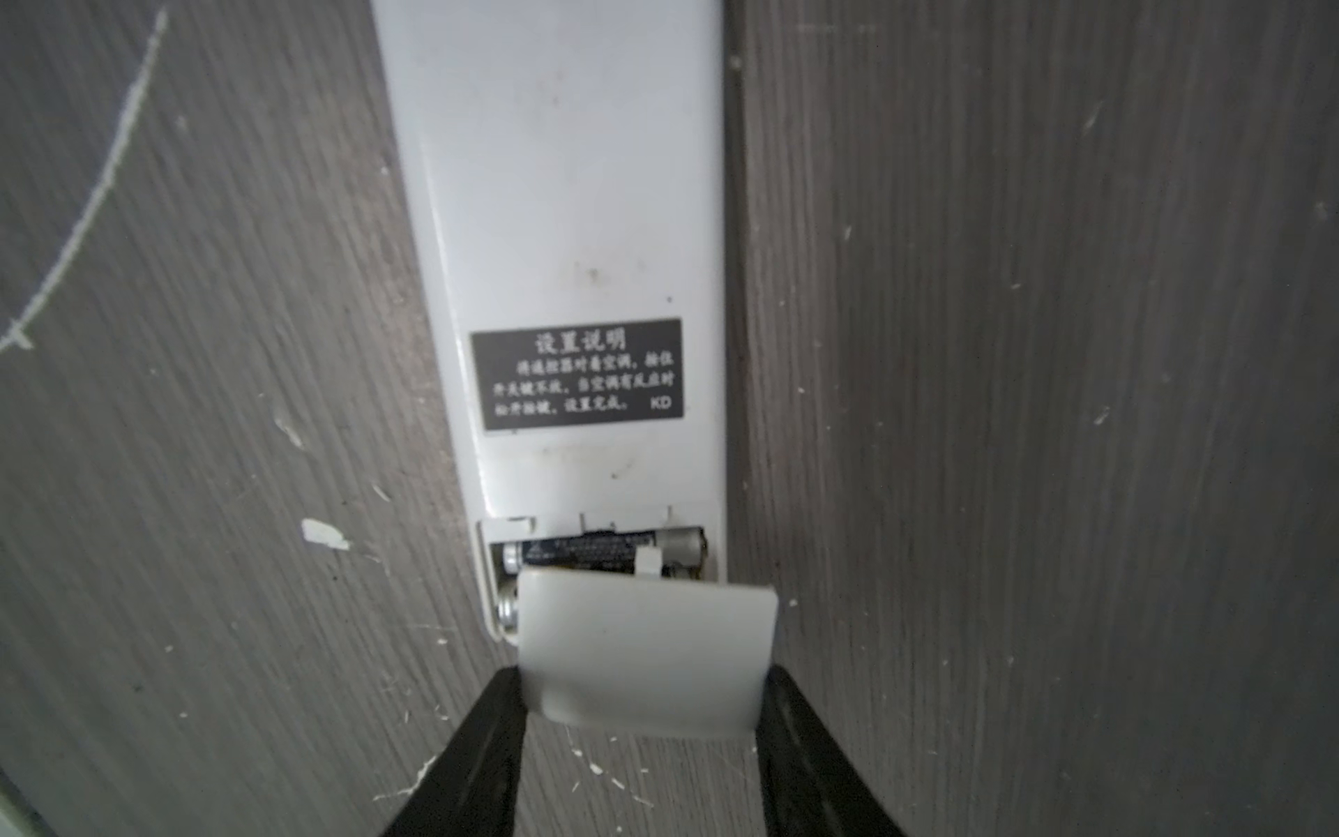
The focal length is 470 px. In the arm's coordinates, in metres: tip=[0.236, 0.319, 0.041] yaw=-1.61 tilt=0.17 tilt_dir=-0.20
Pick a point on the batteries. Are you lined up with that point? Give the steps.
Batteries: at (602, 555)
Spot straight below the gripper: (636, 692)
Gap right in the image ≈ -0.007 m
Gap up in the image ≈ 0.024 m
Image right, in the arm's axes = (cos(yaw), sin(yaw)) = (cos(-1.61), sin(-1.61)) = (-0.039, -0.999)
Image up, in the arm's axes = (-sin(yaw), cos(yaw)) = (0.999, -0.039)
Move = gap right × image right + gap up × image up = -0.007 × (-0.039, -0.999) + 0.024 × (0.999, -0.039) = (0.024, 0.006) m
Target = tip + move = (0.236, 0.319) + (0.024, 0.006) = (0.260, 0.325) m
Length of the move = √(0.024² + 0.006²) = 0.025 m
Lined up (within 0.02 m)? 0.025 ≥ 0.02, so no
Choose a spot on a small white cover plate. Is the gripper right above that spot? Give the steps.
Small white cover plate: at (646, 653)
Spot straight below the gripper: (636, 692)
Gap right in the image ≈ 0.001 m
Gap up in the image ≈ 0.013 m
Image right, in the arm's axes = (cos(yaw), sin(yaw)) = (cos(-1.61), sin(-1.61)) = (-0.039, -0.999)
Image up, in the arm's axes = (-sin(yaw), cos(yaw)) = (0.999, -0.039)
Move = gap right × image right + gap up × image up = 0.001 × (-0.039, -0.999) + 0.013 × (0.999, -0.039) = (0.013, -0.002) m
Target = tip + move = (0.236, 0.319) + (0.013, -0.002) = (0.249, 0.317) m
Length of the move = √(0.013² + (-0.002)²) = 0.013 m
Lined up (within 0.02 m)? 0.013 < 0.02, so yes
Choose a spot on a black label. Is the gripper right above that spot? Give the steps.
Black label: at (576, 375)
Spot straight below the gripper: (636, 692)
Gap right in the image ≈ -0.010 m
Gap up in the image ≈ 0.059 m
Image right, in the arm's axes = (cos(yaw), sin(yaw)) = (cos(-1.61), sin(-1.61)) = (-0.039, -0.999)
Image up, in the arm's axes = (-sin(yaw), cos(yaw)) = (0.999, -0.039)
Move = gap right × image right + gap up × image up = -0.010 × (-0.039, -0.999) + 0.059 × (0.999, -0.039) = (0.059, 0.008) m
Target = tip + move = (0.236, 0.319) + (0.059, 0.008) = (0.295, 0.327) m
Length of the move = √(0.059² + 0.008²) = 0.060 m
Lined up (within 0.02 m)? 0.060 ≥ 0.02, so no
